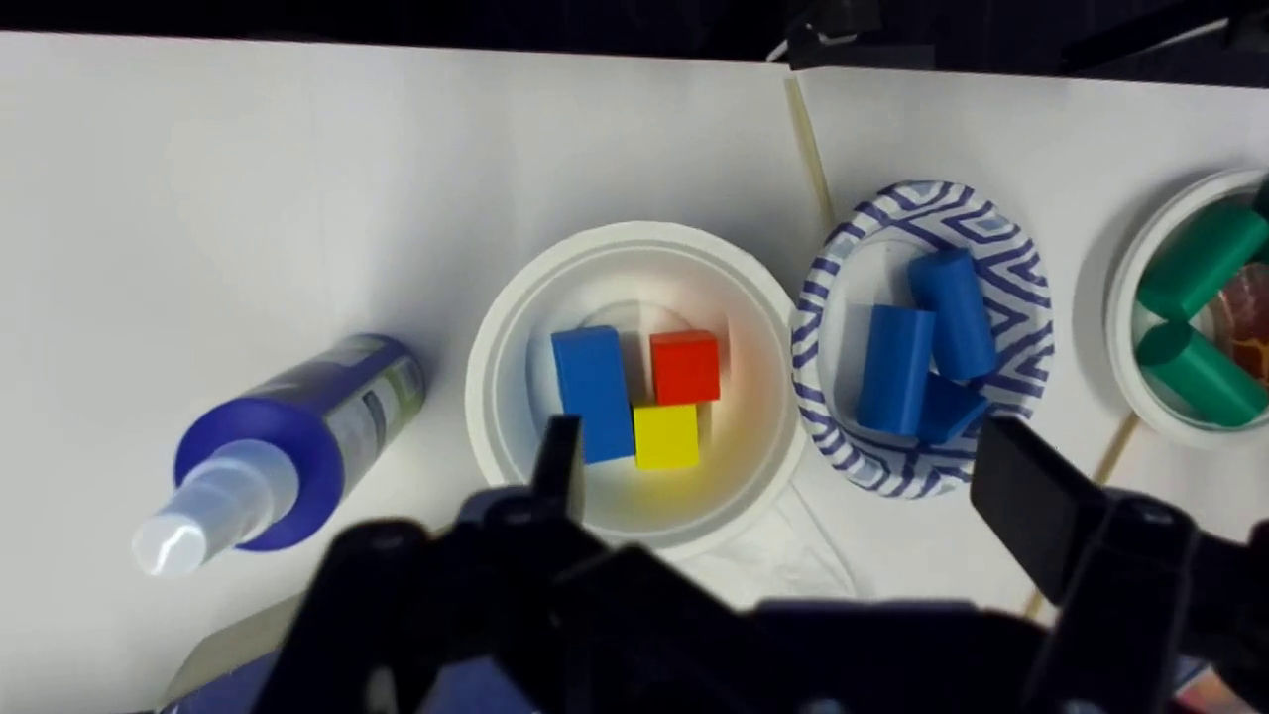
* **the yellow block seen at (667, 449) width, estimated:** 3.0 cm
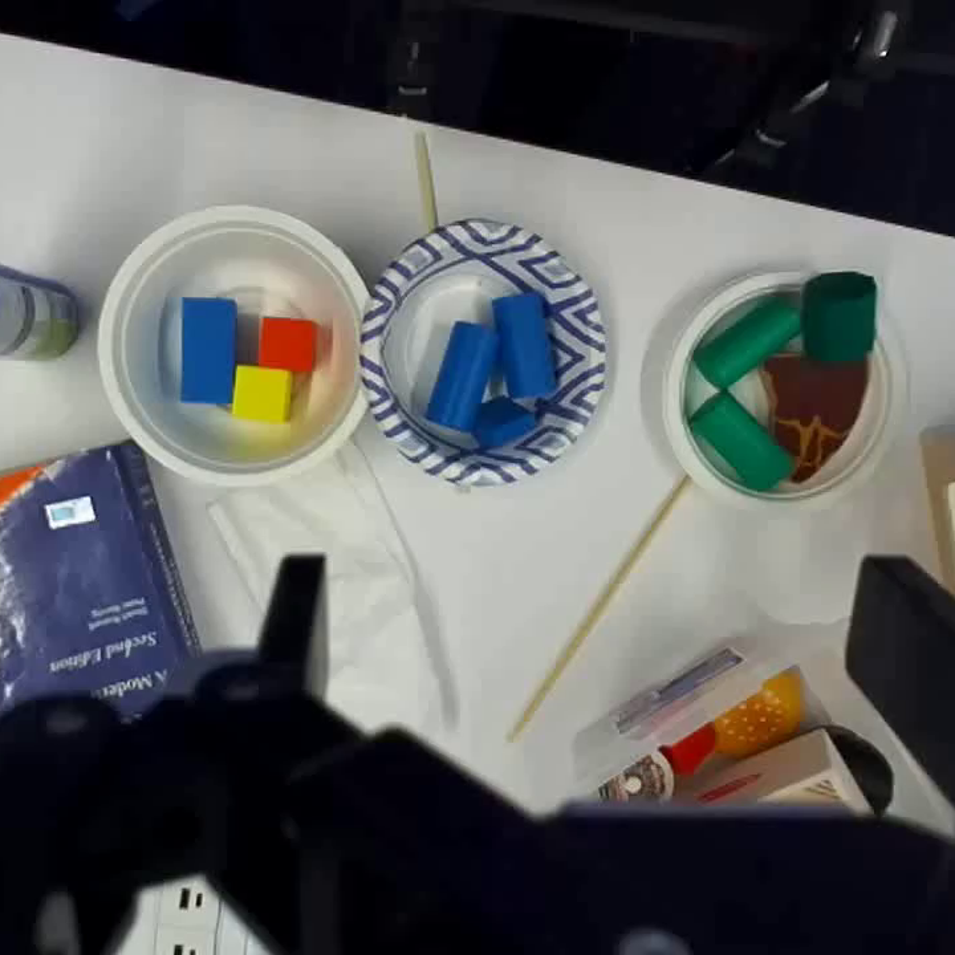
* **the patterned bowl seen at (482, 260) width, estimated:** 15.2 cm
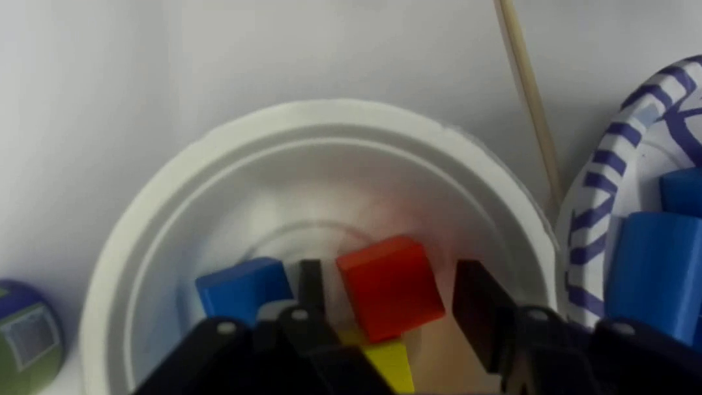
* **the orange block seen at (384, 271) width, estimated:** 3.3 cm
